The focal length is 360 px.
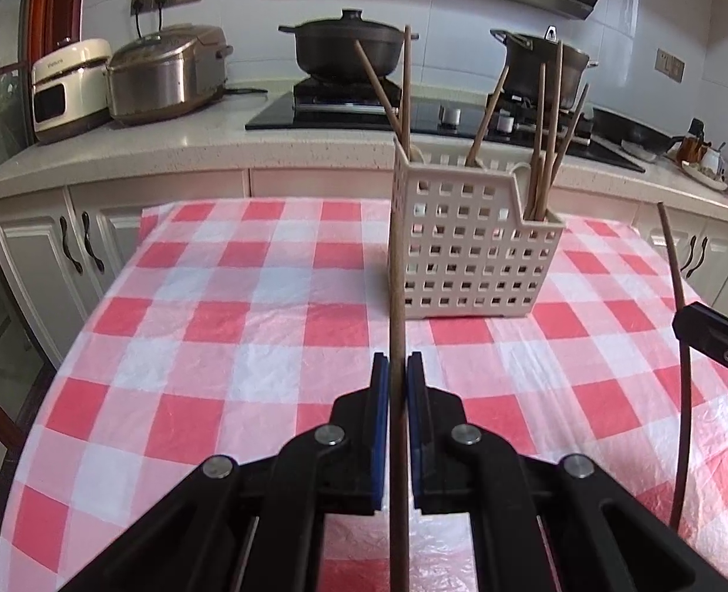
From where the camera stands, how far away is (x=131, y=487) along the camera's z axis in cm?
18.6

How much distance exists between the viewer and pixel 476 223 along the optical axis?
0.884 feet

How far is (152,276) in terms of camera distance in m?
0.369

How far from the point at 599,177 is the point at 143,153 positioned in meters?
0.752

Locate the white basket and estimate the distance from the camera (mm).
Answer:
(473, 236), 278 mm

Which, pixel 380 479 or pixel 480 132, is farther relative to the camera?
pixel 480 132

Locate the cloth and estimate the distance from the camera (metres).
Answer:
[224,313], 0.330 metres

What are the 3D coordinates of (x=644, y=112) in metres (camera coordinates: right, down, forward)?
(1.053, -0.689, 0.934)

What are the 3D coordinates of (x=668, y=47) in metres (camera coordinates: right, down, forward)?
(1.129, -0.931, 0.747)

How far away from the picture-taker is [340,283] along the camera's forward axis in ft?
1.227

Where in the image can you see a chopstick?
(397, 301)

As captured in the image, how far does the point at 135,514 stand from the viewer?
0.170 m

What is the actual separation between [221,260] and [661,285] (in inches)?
23.60

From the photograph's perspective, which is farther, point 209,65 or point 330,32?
point 209,65

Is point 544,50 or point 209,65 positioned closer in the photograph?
point 544,50

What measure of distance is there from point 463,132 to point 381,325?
400mm

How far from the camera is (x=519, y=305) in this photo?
329 mm

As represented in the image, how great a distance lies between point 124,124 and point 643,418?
100.1cm

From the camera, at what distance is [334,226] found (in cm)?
47.3

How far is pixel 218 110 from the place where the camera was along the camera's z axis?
68.3 centimetres
